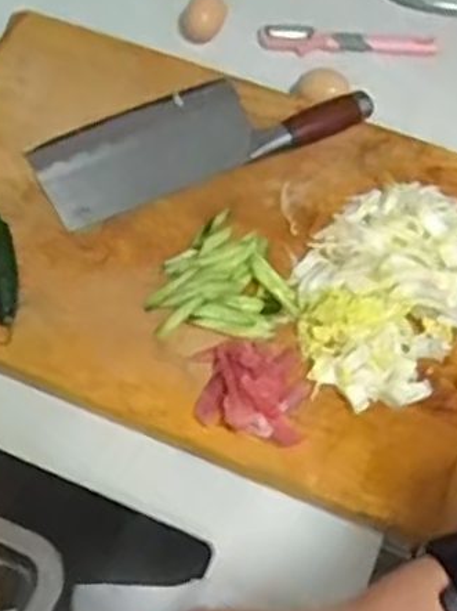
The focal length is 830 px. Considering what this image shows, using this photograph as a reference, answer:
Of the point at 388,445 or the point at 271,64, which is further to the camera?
the point at 271,64

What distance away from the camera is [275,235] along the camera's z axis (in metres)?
0.753

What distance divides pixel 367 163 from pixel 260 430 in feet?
0.962

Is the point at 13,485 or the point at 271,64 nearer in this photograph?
the point at 13,485

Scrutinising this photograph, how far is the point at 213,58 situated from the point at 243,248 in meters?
0.277

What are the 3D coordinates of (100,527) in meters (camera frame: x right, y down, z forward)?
(-0.096, 0.167, 0.608)

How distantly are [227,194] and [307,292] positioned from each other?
0.421 feet

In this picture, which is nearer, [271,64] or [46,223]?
[46,223]

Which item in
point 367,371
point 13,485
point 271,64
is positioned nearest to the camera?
point 13,485

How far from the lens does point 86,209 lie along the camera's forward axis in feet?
2.432

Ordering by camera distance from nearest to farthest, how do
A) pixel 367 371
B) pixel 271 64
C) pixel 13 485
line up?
pixel 13 485 → pixel 367 371 → pixel 271 64

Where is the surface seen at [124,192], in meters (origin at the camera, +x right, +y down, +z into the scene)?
(-0.094, -0.101, 0.763)

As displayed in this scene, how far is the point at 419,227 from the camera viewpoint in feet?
2.415

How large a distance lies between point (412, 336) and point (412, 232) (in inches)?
3.79

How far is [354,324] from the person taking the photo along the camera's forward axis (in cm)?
68.5

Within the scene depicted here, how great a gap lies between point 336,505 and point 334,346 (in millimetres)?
130

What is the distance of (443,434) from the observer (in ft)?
2.122

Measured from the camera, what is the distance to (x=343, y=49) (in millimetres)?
905

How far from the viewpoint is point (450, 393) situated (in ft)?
2.241

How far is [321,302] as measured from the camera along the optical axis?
27.19 inches

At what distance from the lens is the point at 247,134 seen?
2.642 feet

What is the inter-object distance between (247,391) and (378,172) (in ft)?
0.877

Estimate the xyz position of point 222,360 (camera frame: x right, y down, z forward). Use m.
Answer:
(-0.004, 0.043, 0.655)
